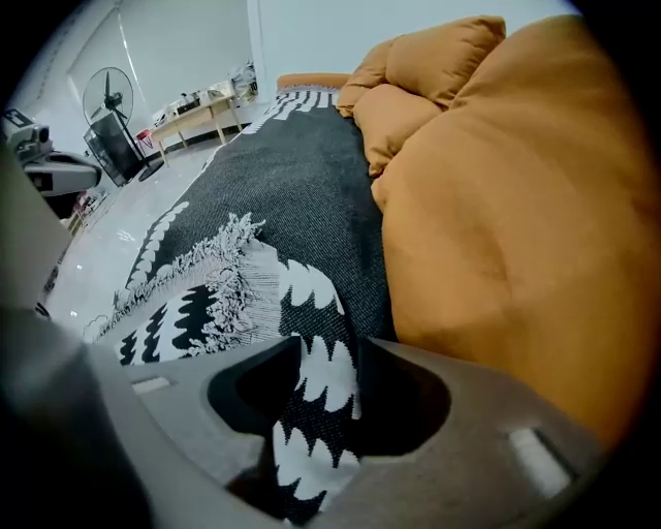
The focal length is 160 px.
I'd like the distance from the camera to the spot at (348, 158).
24.8 cm
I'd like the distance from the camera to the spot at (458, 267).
6.2 cm
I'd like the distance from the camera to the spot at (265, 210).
17.6 cm
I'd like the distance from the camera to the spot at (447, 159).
8.0 cm
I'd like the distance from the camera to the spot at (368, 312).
11.9 cm
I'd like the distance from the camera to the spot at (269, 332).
10.4 cm
